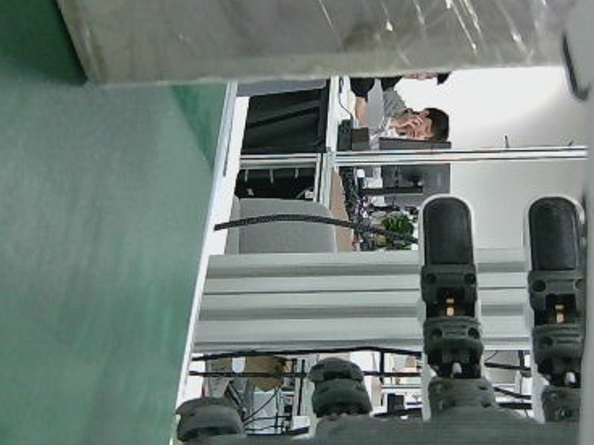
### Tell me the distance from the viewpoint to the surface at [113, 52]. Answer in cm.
21.2

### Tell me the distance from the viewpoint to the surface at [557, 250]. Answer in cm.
22.5

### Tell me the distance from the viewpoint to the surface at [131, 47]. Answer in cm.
21.2

